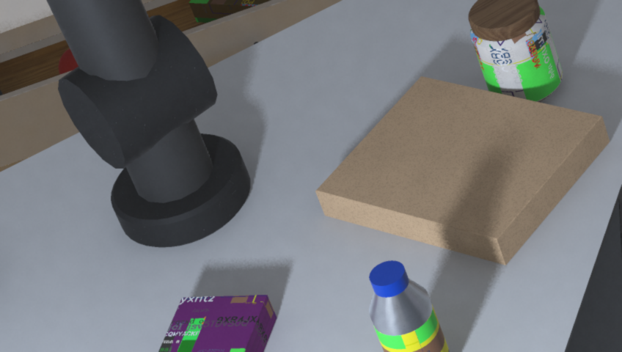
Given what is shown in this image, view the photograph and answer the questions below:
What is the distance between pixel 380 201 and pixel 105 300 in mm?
275

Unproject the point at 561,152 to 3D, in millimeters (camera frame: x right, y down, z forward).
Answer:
(221, -21, 2195)

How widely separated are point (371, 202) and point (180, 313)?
198mm

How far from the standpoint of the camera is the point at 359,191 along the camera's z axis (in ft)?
7.35

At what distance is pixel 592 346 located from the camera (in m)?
1.88

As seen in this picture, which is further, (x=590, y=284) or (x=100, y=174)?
(x=100, y=174)

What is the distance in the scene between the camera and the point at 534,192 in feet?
7.10

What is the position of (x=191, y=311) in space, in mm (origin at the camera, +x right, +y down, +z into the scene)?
(-105, 119, 2184)

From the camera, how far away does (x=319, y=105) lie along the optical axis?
2.42 meters

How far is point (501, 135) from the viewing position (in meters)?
2.24

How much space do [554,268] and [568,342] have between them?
0.15m

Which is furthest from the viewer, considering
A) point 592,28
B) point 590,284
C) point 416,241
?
point 592,28

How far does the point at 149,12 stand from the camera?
3.41 meters

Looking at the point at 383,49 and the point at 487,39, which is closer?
the point at 487,39

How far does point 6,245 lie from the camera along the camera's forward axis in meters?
2.40

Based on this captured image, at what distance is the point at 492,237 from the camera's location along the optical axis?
2135 mm

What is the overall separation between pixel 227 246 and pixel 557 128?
323 millimetres

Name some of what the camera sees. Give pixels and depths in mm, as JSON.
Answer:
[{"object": "box", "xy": [463, 169], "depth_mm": 2219}]
